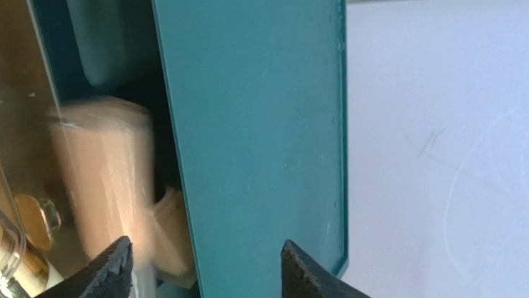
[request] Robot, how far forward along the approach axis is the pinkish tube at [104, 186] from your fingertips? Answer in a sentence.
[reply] Moving straight along its axis, the tool tip reaches the level of the pinkish tube at [104, 186] after 71 mm.
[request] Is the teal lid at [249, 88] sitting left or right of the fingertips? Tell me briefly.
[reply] The teal lid at [249, 88] lies to the gripper's right.
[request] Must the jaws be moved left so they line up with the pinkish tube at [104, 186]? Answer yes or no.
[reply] Yes.
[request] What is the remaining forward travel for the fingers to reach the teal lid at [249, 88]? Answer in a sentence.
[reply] In the pointing direction, the distance still to close between the jaws and the teal lid at [249, 88] is 130 mm.
